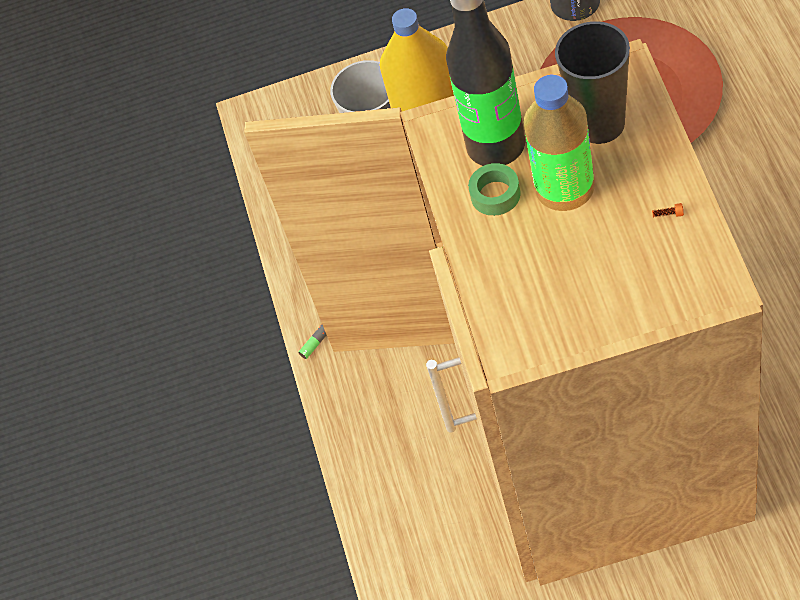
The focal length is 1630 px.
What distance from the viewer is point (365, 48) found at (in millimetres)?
3532

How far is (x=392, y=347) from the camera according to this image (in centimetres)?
206.9

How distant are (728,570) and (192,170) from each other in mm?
1876

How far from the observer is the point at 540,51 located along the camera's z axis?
2.29 m

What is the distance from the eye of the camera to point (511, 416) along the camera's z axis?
1.53m

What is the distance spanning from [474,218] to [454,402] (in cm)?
47.4

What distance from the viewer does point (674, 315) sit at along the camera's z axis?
149.5 centimetres

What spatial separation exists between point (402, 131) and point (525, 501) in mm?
403

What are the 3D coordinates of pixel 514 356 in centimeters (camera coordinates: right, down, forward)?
(10.5, 5.2, 150.1)

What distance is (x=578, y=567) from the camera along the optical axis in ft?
6.09

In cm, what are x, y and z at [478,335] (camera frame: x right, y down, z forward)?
(7.3, 3.3, 151.9)

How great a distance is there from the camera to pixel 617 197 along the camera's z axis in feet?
5.17

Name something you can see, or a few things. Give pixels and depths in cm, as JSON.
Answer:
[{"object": "cup", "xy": [592, 59], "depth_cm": 158.3}]

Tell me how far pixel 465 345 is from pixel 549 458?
0.579ft

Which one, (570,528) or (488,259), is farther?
(570,528)

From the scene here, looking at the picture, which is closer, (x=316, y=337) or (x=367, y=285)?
(x=367, y=285)

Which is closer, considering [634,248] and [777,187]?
[634,248]

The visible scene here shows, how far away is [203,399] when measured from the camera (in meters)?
3.13
